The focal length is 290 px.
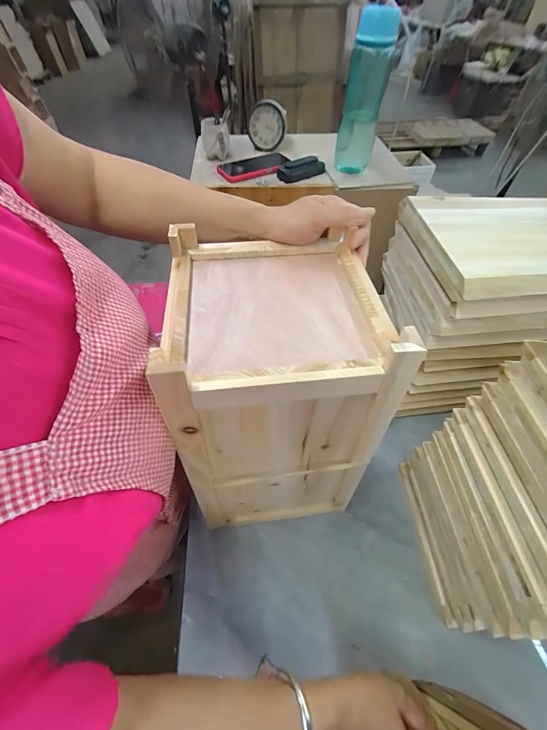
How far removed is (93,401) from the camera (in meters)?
0.20

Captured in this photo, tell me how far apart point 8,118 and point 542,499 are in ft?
1.96

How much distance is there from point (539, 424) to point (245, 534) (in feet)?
1.55

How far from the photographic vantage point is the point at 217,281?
32.8cm

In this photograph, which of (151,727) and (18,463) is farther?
(151,727)

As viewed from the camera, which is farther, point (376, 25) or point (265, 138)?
point (265, 138)

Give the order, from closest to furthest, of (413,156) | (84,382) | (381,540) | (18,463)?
(18,463)
(84,382)
(381,540)
(413,156)

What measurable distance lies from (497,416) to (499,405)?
0.055 feet

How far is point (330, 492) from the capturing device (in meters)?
0.50

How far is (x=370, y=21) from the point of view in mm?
498

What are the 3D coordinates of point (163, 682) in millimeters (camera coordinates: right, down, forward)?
(-98, 284, 264)

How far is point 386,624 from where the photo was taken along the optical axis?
46.6cm

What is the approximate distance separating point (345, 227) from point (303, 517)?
0.50 metres

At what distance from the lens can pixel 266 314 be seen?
0.988 feet

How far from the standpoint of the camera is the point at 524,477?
1.090 ft

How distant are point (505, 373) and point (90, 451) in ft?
1.43

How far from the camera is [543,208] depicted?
482 mm

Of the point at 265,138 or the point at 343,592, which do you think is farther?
the point at 265,138

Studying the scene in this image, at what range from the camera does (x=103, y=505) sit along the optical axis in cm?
19.2

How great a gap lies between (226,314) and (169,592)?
3.759 feet

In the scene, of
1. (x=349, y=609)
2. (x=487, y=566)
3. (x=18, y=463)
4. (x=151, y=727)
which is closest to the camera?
(x=18, y=463)

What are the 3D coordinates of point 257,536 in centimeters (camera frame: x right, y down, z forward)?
(-2.9, 31.3, 53.9)

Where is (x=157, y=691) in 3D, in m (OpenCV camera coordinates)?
(-0.099, 0.279, 0.252)
